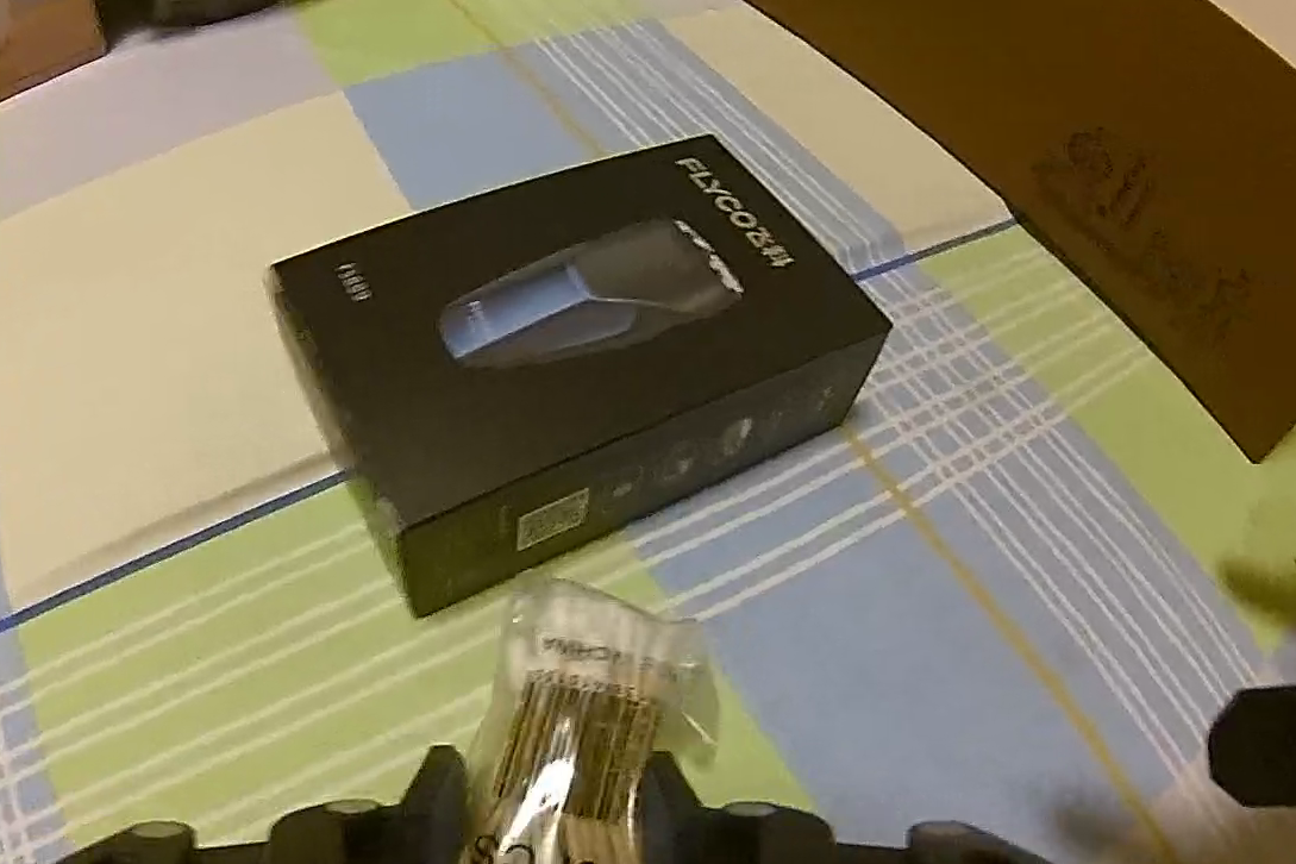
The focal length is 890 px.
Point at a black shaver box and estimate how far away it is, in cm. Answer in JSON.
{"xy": [577, 381], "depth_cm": 18.0}
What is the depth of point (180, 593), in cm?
19.8
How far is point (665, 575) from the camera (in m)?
0.206
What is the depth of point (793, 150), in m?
0.297
